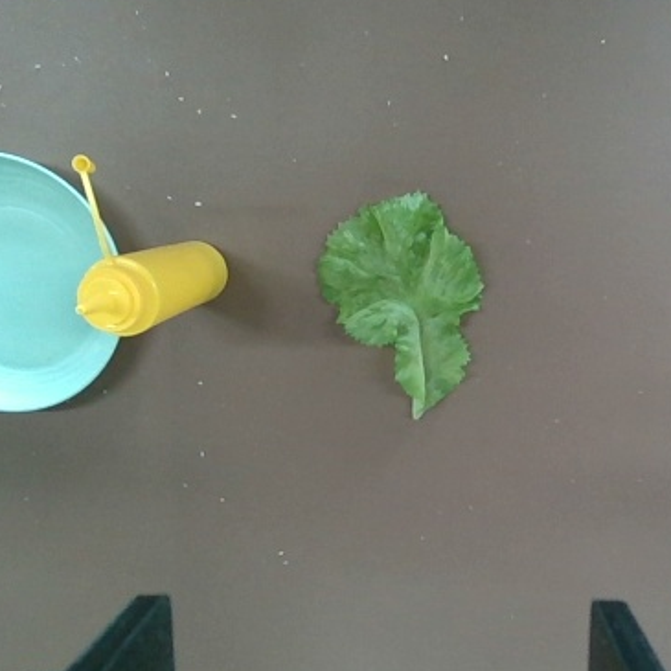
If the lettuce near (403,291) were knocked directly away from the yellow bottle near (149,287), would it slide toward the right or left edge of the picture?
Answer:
right
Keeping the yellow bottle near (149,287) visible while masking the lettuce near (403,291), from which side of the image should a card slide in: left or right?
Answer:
right
